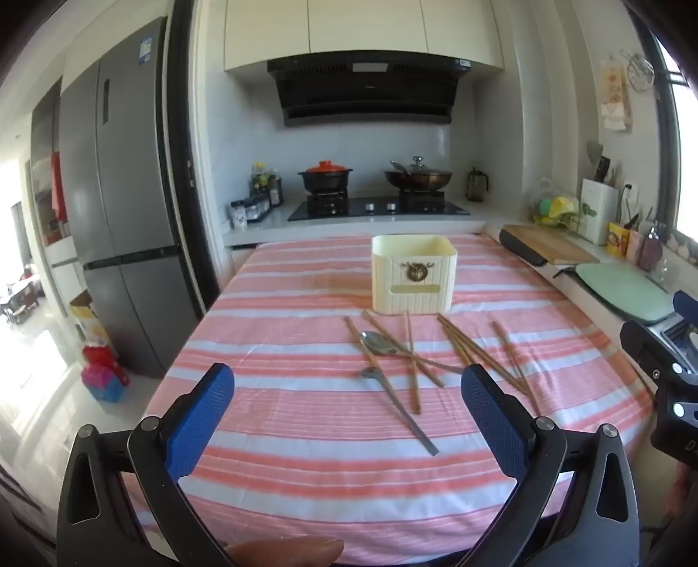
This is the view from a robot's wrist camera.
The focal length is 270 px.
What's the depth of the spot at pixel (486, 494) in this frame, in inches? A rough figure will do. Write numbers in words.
eight inches
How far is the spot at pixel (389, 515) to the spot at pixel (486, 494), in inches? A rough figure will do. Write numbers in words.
four inches
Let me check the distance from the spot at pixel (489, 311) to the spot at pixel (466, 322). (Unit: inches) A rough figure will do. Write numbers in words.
three inches
